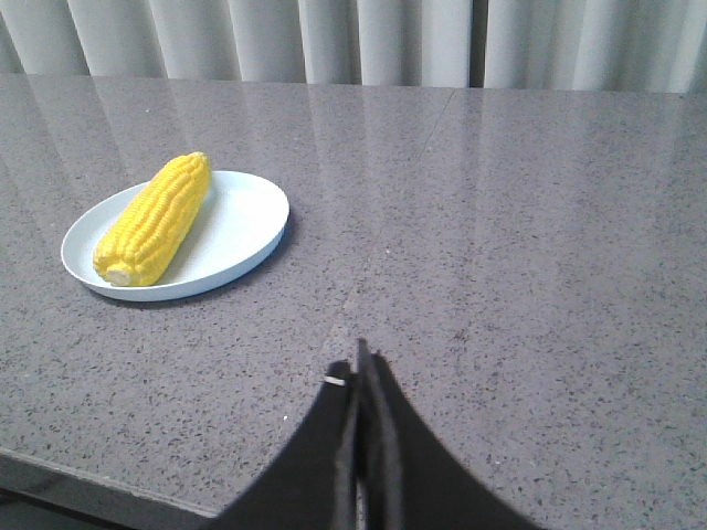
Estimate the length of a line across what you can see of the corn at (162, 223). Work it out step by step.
Actual size ≈ 5.1 cm
Edges: (132, 199), (182, 239)
Size in pixels = √((182 − 132)² + (239 − 199)²) = 64 px
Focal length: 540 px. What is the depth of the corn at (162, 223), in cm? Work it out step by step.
Depth = focal length × actual size ÷ size in pixels = 540 × 5.1 ÷ 64 = 43.0 cm
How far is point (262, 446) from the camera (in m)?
0.294
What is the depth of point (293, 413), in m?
0.310
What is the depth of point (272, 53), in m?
0.830
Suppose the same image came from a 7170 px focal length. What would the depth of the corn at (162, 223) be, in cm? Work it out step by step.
Depth = focal length × actual size ÷ size in pixels = 7170 × 5.1 ÷ 64 = 571.4 cm
